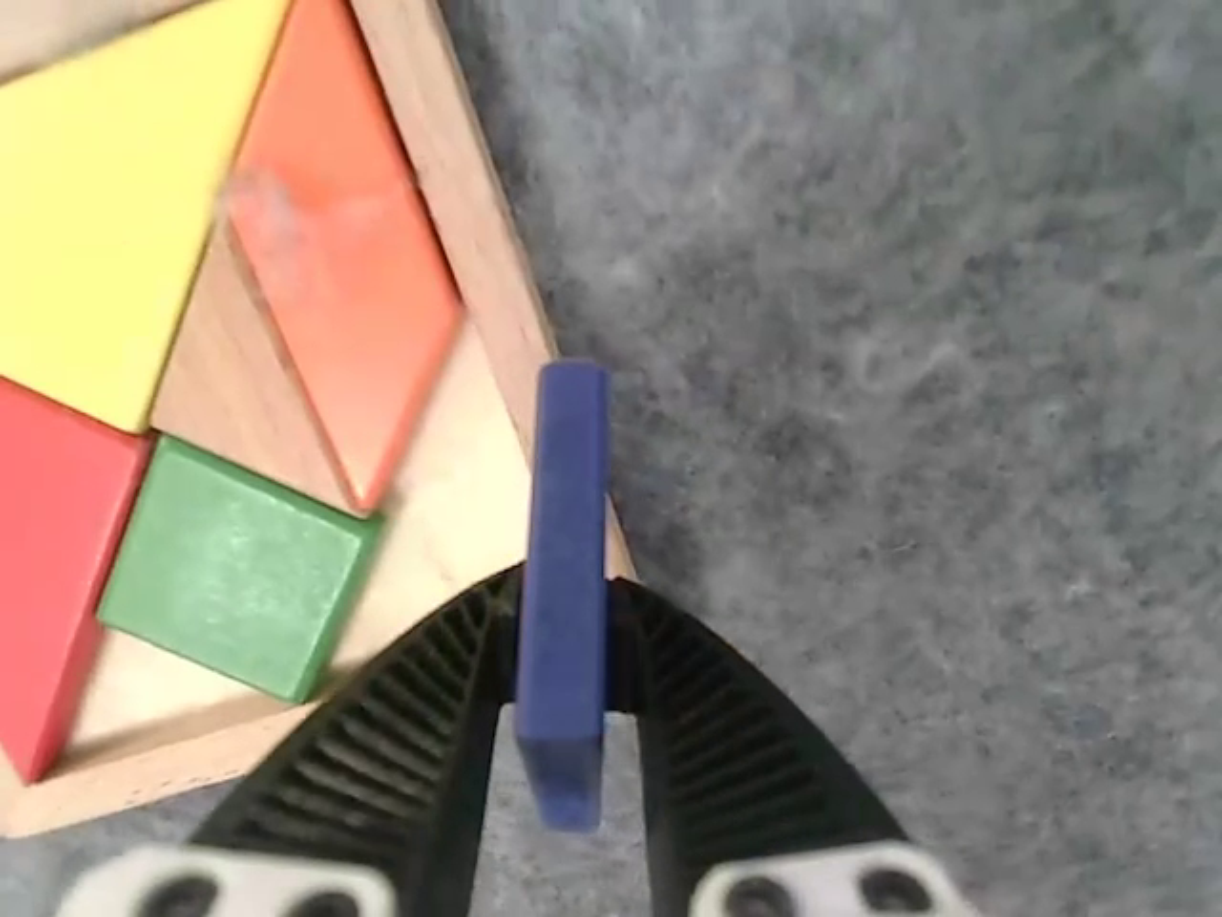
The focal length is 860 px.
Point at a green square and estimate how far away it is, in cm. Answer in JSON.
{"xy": [241, 568], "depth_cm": 14.2}
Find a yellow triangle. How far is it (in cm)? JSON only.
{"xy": [113, 190], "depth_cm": 12.7}
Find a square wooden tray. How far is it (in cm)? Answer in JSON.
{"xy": [487, 249], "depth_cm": 12.7}
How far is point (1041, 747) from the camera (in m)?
0.152
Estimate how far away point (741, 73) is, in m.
0.125
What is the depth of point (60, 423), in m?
0.136
